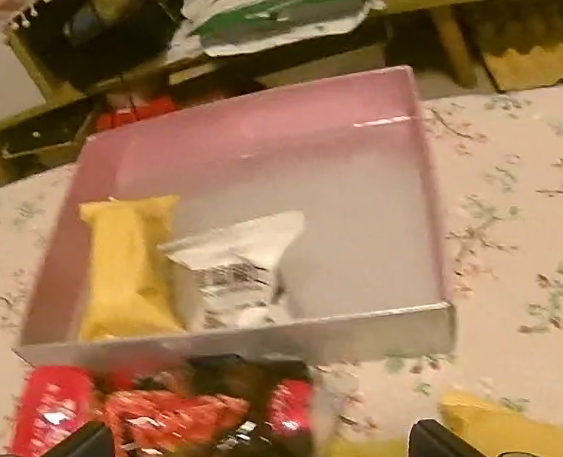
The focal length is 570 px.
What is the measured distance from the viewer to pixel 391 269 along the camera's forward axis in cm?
32.7

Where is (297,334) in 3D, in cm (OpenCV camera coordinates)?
(0.8, 5.1, 27.6)

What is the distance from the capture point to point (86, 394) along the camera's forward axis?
11.01 inches

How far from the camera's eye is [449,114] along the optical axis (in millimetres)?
408

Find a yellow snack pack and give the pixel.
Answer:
(125, 267)

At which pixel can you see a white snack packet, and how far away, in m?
(231,267), 0.289 m

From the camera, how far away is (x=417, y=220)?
0.345 metres

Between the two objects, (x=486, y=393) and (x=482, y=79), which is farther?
(x=482, y=79)

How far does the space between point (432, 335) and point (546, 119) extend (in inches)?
8.25

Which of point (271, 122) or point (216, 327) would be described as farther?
point (271, 122)

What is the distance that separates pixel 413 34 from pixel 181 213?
77.2 centimetres

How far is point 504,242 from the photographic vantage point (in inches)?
12.67

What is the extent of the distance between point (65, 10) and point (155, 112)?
22.9cm

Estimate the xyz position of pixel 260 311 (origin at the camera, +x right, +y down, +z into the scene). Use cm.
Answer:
(-1.1, 4.3, 29.0)

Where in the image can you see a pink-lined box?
(430,207)

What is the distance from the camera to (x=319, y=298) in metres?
0.329

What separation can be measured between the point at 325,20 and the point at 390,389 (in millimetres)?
573

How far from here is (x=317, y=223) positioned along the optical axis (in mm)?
368

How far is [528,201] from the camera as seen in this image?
0.336 m

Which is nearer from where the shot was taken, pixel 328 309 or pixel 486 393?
pixel 486 393
